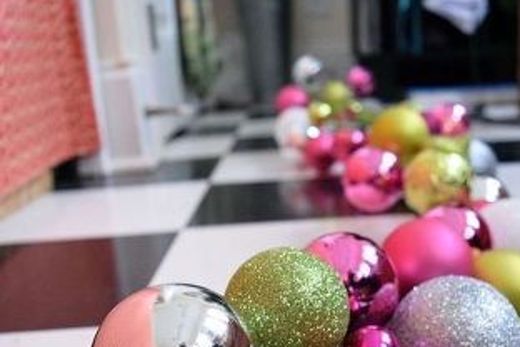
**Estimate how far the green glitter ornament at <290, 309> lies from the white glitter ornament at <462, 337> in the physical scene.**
0.100 m.

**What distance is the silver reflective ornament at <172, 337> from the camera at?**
0.635 m.

